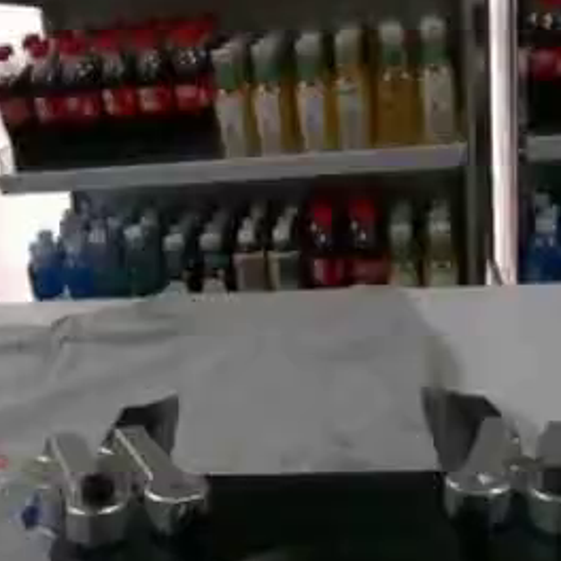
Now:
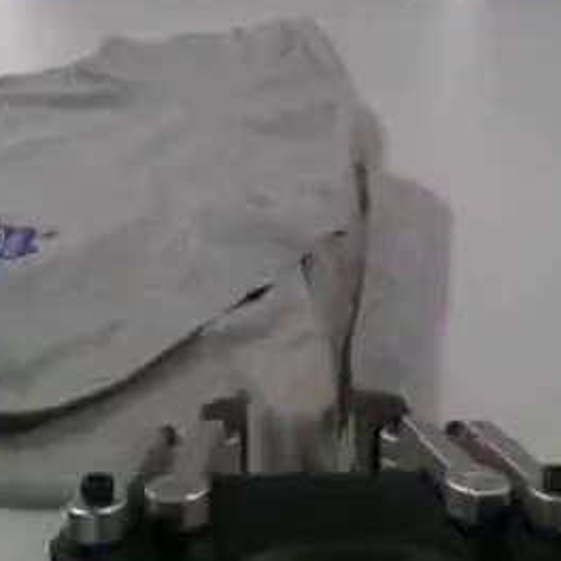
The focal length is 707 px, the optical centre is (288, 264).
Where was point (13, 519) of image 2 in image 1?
out of view
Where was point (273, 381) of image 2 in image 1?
out of view
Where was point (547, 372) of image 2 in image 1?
out of view
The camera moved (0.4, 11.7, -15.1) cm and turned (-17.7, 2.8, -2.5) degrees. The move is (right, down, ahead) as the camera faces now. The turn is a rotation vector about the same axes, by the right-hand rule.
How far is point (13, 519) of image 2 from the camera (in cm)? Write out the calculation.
In image 1: out of view, so can't triangulate
Depth by eye ≈ 24.7 cm
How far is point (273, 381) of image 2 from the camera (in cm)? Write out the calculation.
In image 1: out of view, so can't triangulate
Depth by eye ≈ 26.8 cm
